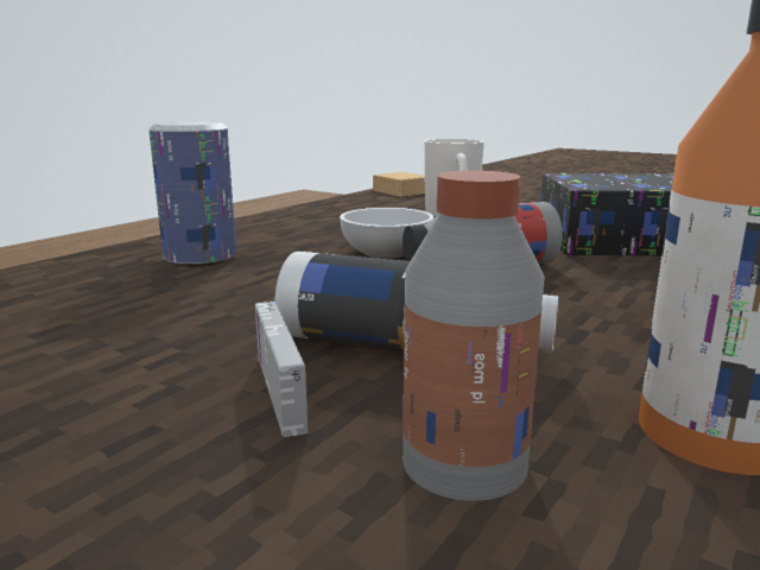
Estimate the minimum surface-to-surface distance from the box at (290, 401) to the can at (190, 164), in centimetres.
Around 21.2 cm.
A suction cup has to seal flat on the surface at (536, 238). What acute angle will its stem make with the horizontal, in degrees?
Around 6 deg.
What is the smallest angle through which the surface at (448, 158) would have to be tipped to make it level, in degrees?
Around 88 deg.
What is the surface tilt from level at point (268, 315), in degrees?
Around 1 deg.
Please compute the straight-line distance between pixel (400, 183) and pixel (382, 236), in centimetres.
Around 36.5 cm.
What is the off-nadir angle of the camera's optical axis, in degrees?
Around 72 deg.
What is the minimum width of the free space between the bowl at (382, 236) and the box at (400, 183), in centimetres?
Around 27.6 cm.
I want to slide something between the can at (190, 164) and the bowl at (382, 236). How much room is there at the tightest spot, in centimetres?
Around 9.8 cm.
